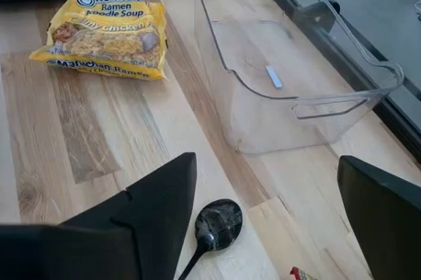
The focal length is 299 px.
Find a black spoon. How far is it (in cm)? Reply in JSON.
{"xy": [213, 226], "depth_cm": 25.9}
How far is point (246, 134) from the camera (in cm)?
29.5
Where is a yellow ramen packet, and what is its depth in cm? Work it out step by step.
Position in the image: (108, 37)
Endpoints: (48, 27), (166, 40)
Size in pixels = √((166 − 48)² + (40 − 27)²) = 119 px
Actual size ≈ 13.1 cm
Depth = focal length × actual size ÷ size in pixels = 299 × 13.1 ÷ 119 = 32.9 cm
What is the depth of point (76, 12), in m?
0.347
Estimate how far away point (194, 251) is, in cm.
25.0
